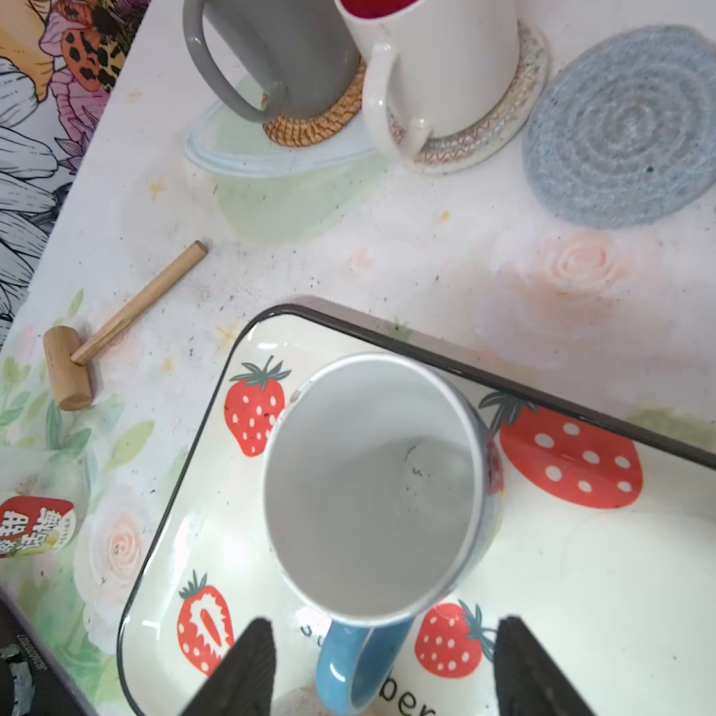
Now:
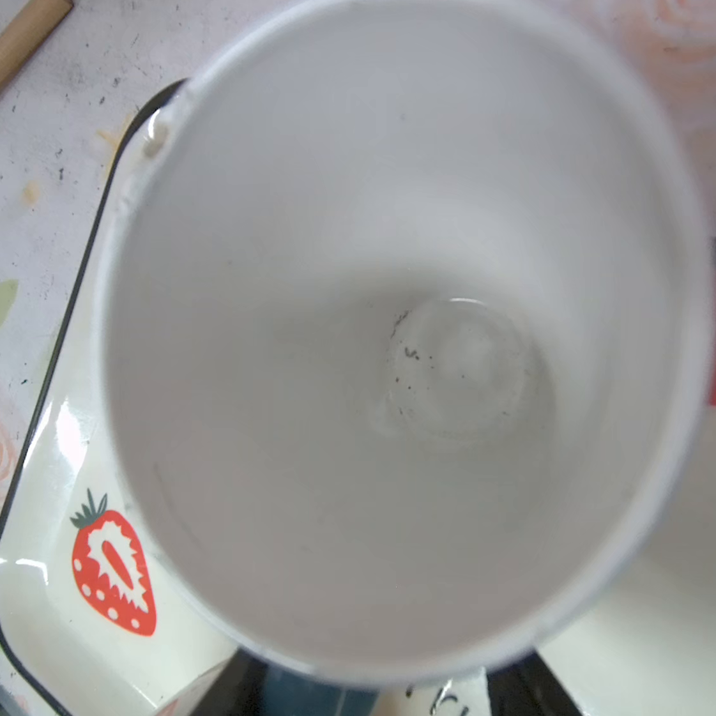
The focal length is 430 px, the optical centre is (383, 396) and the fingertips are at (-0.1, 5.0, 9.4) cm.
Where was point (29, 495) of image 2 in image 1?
[154, 575]
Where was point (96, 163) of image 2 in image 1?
[215, 346]
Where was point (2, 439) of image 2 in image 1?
[132, 533]
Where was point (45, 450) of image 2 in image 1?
[168, 542]
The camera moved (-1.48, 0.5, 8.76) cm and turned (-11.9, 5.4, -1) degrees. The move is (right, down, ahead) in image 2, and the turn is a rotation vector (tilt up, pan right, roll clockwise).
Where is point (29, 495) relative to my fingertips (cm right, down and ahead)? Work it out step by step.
Match in image 1: (154, 575)
Lens distortion: small
Corrected for the turn = (154, 575) rotated by (11.9, -5.4, 1) degrees = (113, 480)
Disparity in x = 113 - 29 = 84 px
Pixels from centre = 113 - 383 = -270 px
Depth = (focal length * move right - pixels from centre * move ahead) / disparity = (430 * (-1.48) - (-270) * 8.76) / 84 = (-636.4 - (-2365.2)) / 84 = 1728.8 / 84 = 20.6 cm
Right of the camera ~ -17.0 cm
Down from the camera ~ 4.4 cm
From the fingertips = (right, down, depth) - fingertips = (-17.0, 4.4, 20.6) - (-0.1, 5.0, 9.4) = (-16.9, -0.6, 11.2) cm
Between the fingers? no
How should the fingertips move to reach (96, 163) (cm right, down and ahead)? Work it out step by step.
Match in image 1: (215, 346)
Lens distortion: small, but non-square pixels can throw off triangulation
Estimated depth ~ 21.6 cm
Right of the camera ~ -14.4 cm
Down from the camera ~ -11.0 cm
From the fingertips = (right, down, depth) - fingertips = (-14.4, -11.0, 21.6) - (-0.1, 5.0, 9.4) = (-14.3, -16.0, 12.2) cm
Between the fingers? no
